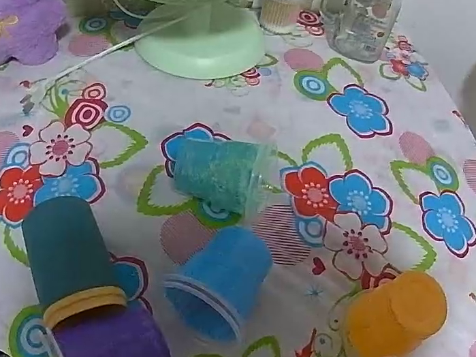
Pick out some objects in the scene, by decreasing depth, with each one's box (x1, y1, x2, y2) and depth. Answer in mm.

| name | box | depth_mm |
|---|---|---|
| teal glitter cup | [174, 138, 273, 219] | 349 |
| blue plastic cup | [163, 226, 272, 341] | 290 |

